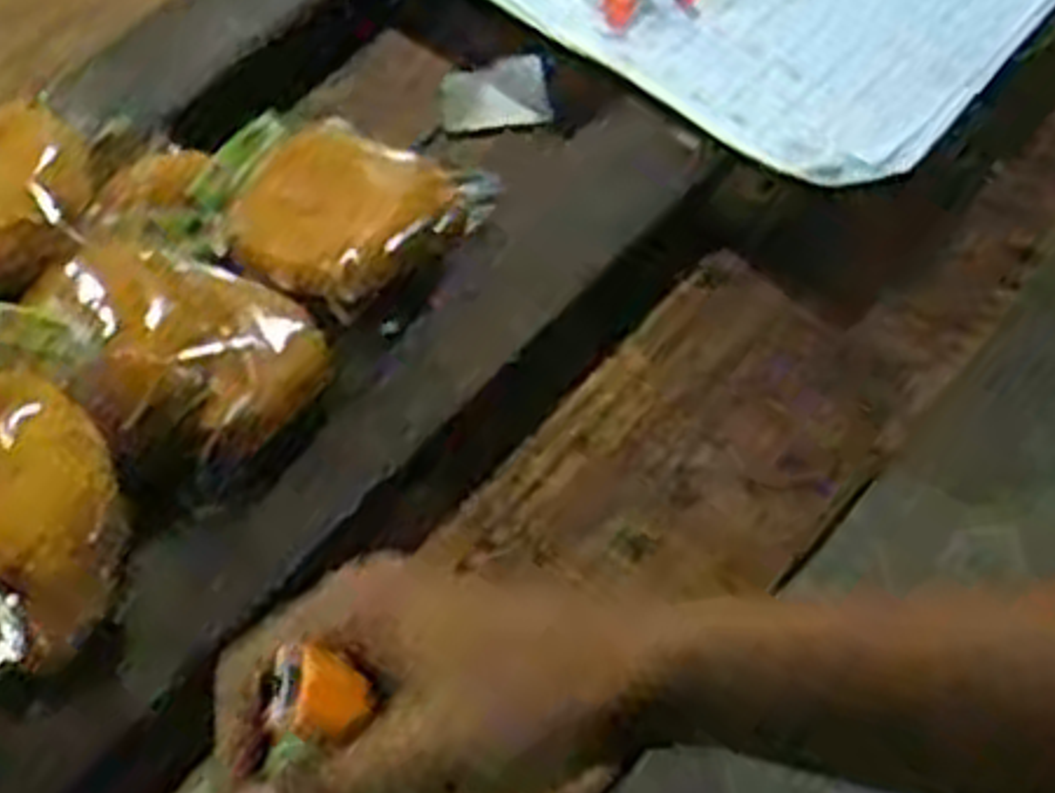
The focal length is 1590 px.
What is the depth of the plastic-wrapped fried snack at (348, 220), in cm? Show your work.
Endpoints: (220, 148), (463, 239)
Real size ≈ 11.1 cm
Apparent size = √((463 - 220)² + (239 - 148)²) = 259 px
Depth = focal length × real size / apparent size = 1590 × 11.1 / 259 = 68.1 cm
